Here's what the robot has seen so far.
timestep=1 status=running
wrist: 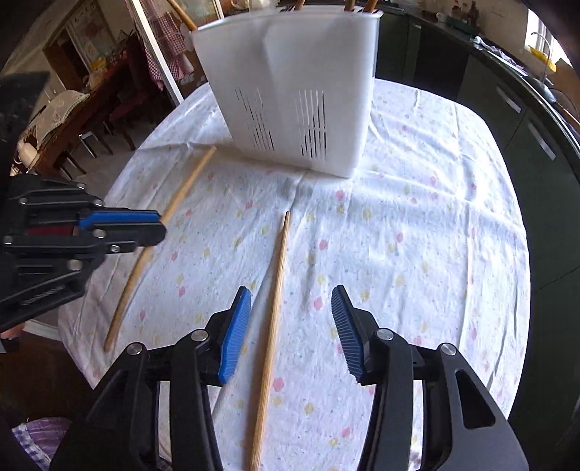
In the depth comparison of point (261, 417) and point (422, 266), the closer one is point (261, 417).
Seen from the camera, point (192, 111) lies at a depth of 13.0 in.
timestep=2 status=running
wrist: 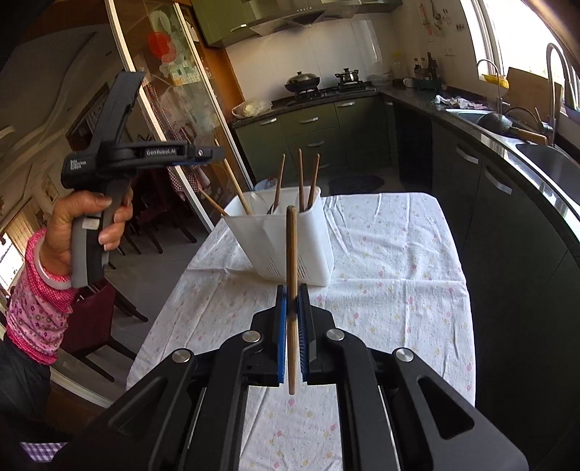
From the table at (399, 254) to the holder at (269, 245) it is 9.1 in.
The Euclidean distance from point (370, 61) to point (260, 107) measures 49.2 in.
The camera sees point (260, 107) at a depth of 67.0 in.
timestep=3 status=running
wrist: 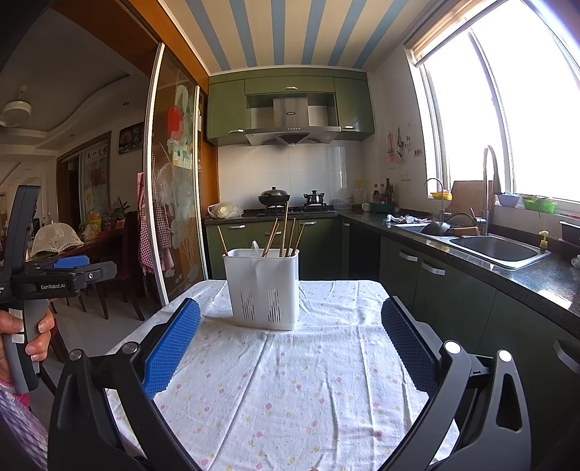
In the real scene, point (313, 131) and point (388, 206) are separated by 40.2 in, point to point.
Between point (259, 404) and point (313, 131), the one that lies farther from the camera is point (313, 131).
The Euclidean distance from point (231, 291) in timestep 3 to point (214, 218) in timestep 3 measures 70.8 in.
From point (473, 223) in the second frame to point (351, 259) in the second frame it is 23.1 in.
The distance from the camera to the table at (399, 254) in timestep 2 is 14.4 in.
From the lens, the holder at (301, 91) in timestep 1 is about 5.4 in away.
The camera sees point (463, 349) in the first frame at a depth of 5.0 in.
